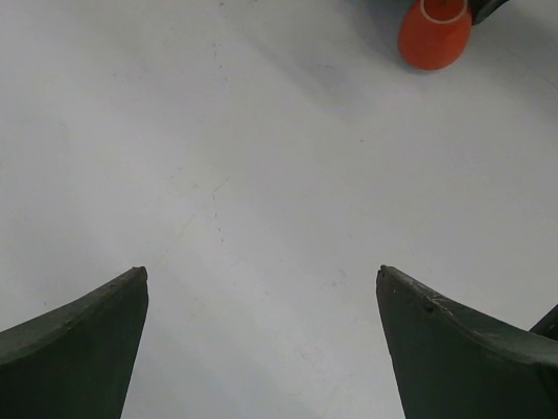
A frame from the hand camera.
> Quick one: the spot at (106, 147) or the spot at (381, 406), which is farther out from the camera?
The spot at (106, 147)
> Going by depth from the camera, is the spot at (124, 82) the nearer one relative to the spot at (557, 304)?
Nope
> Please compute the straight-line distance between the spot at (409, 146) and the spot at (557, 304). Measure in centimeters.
19.9 cm
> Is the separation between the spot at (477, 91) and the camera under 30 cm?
Nope
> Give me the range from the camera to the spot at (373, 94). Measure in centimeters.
42.0 cm
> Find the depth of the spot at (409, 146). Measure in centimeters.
40.9 cm
